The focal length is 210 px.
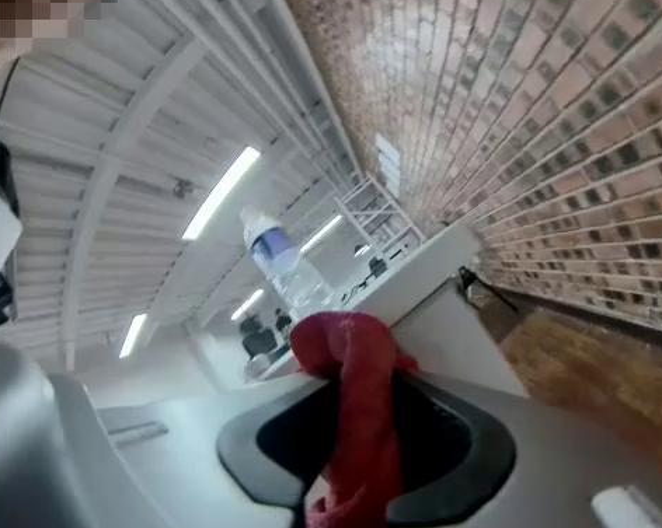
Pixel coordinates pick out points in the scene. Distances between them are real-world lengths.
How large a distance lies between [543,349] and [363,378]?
3.770 ft

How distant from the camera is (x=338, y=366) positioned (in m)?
0.098

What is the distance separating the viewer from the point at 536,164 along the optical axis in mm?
412

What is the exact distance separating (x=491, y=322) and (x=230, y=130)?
3.188 metres

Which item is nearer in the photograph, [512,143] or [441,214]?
[512,143]

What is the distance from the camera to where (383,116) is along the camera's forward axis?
1.173 metres

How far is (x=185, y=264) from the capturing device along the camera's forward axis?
3.722 metres

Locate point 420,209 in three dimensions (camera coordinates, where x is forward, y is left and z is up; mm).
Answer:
(1997, -898, 569)

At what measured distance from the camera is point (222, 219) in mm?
3491

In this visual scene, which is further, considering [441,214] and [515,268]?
[441,214]

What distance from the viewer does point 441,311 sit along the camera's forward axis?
0.112 m

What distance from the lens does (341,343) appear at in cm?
9.7

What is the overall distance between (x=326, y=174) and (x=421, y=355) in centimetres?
371.7

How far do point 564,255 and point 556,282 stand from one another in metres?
0.219

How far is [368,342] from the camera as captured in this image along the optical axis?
0.301 feet

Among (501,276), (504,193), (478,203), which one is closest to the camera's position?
(504,193)

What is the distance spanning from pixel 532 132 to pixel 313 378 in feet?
2.389

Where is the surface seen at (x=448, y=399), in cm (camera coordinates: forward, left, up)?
(5.8, -3.9, -4.8)

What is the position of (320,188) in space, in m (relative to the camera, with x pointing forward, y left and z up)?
(4.414, 0.251, 1.611)

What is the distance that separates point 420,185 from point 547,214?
1129 millimetres

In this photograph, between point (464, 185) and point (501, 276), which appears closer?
point (464, 185)

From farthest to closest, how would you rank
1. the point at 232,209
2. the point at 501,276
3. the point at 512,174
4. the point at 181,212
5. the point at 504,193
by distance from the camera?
1. the point at 232,209
2. the point at 181,212
3. the point at 501,276
4. the point at 504,193
5. the point at 512,174

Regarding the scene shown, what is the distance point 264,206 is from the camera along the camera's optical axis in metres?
4.010
